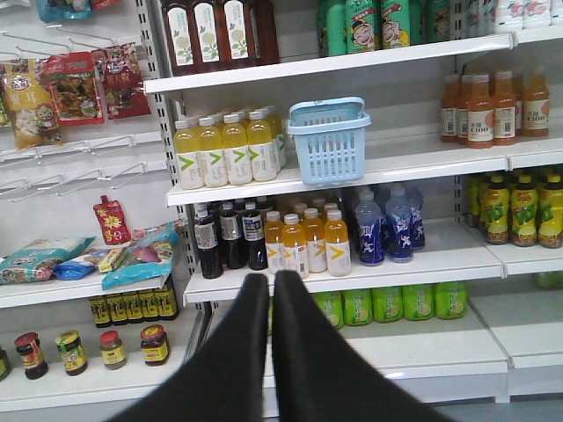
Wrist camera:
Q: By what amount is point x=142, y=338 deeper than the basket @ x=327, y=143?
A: about 0.31 m
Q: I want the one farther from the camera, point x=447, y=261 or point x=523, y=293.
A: point x=523, y=293
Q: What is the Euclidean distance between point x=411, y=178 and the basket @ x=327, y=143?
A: about 0.25 m
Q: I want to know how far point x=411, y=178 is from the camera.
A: about 1.11 m
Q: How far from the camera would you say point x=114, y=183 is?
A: about 1.51 m
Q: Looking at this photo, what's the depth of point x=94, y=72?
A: about 1.36 m
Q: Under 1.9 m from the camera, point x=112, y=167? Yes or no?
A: yes
